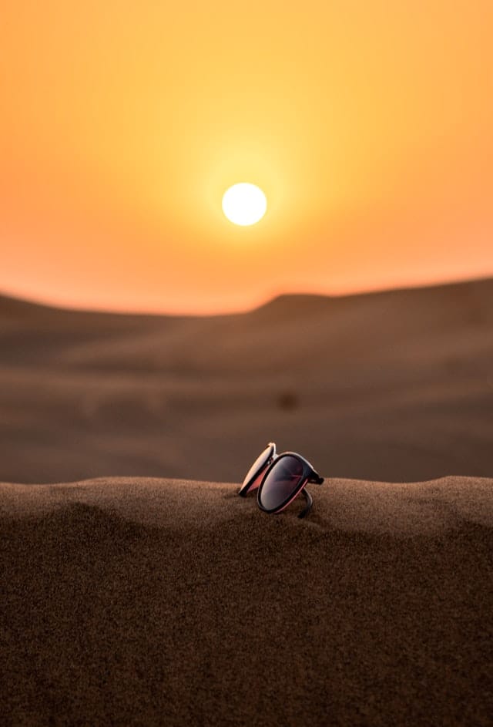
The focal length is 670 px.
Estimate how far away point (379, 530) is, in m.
0.555
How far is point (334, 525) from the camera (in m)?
0.563
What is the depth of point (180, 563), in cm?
53.3
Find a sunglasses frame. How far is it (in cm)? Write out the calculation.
Location: (267, 468)
Opposite edges: (243, 480), (321, 483)
Span in pixels = sqrt((321 - 243)**2 + (483 - 480)**2) = 78 px
Actual span ~ 7.2 cm
Distance = focal length * actual span / span in pixels = 670 * 7.2 / 78 = 61.8 cm
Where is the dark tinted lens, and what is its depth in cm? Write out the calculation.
Location: (281, 482)
Opposite edges: (265, 508), (296, 459)
Span in pixels = sqrt((296 - 265)**2 + (508 - 459)**2) = 58 px
Actual span ~ 5.1 cm
Distance = focal length * actual span / span in pixels = 670 * 5.1 / 58 = 58.9 cm
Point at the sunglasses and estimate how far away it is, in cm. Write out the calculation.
Location: (280, 480)
Opposite edges: (243, 479), (323, 480)
Span in pixels = sqrt((323 - 243)**2 + (480 - 479)**2) = 80 px
Actual span ~ 7.0 cm
Distance = focal length * actual span / span in pixels = 670 * 7.0 / 80 = 58.6 cm
